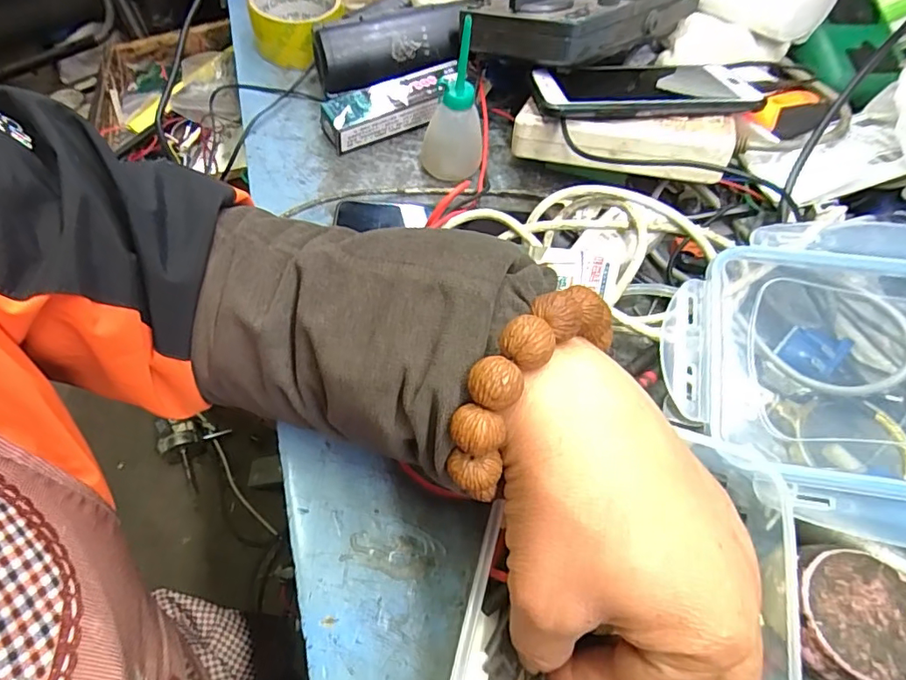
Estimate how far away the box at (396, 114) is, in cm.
44.8
